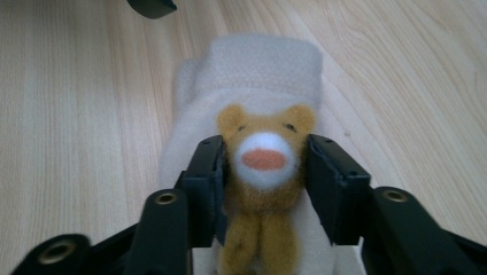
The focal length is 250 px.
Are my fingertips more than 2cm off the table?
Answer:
yes
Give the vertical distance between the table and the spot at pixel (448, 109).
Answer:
about 0.0cm
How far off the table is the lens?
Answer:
about 15.9cm
